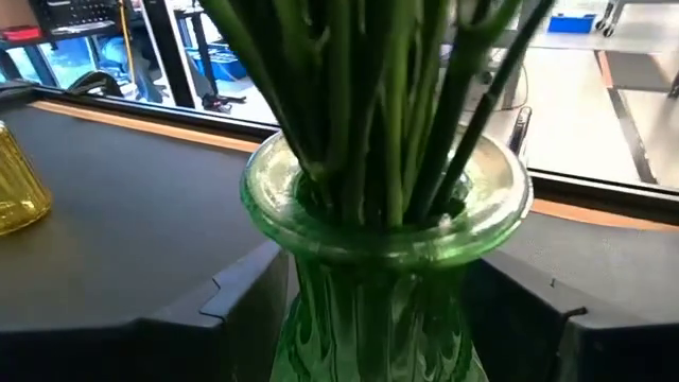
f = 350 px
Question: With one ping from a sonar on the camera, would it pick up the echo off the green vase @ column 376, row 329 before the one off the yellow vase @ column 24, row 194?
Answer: Yes.

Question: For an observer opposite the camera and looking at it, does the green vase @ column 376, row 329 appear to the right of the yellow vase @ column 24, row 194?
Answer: No.

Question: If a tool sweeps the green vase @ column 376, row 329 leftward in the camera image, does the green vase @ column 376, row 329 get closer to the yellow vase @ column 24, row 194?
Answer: Yes.

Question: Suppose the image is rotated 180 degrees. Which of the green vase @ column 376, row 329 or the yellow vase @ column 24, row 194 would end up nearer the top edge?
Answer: The green vase.

